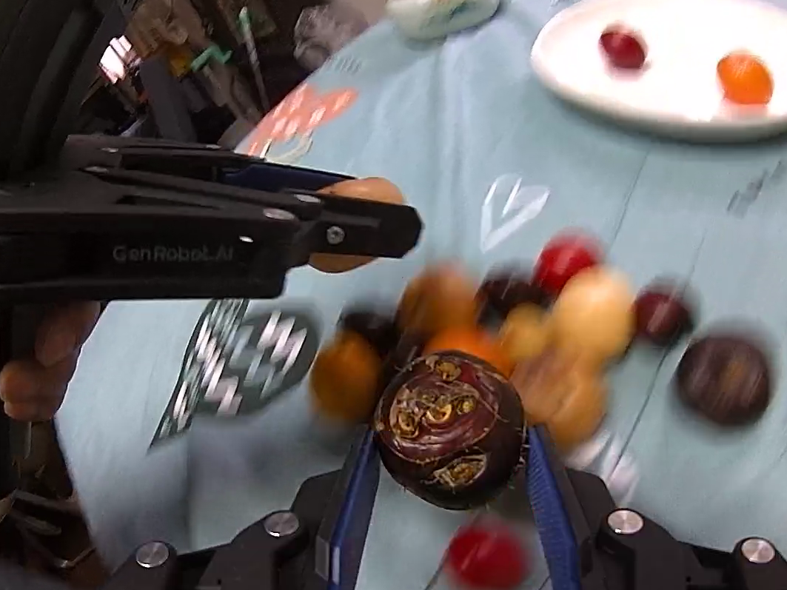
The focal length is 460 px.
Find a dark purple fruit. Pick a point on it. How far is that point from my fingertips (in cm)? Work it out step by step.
Where the fingertips would meet: at (459, 448), depth ≈ 12.9 cm
Dark purple fruit: at (451, 414), depth ≈ 11.1 cm
Forward = object depth - fingertip depth = 11.1 - 12.9 = -1.8 cm
Right of the fingertips ≈ -0.2 cm
Down from the fingertips ≈ -1.4 cm
Distance = √(forward² + right² + down²) = √((-1.8)² + (-0.2)² + (-1.4)²) = 2.3 cm
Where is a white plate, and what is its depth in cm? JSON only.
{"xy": [689, 30], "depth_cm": 31.9}
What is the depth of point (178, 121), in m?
1.645
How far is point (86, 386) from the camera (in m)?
0.352
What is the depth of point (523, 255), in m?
0.251
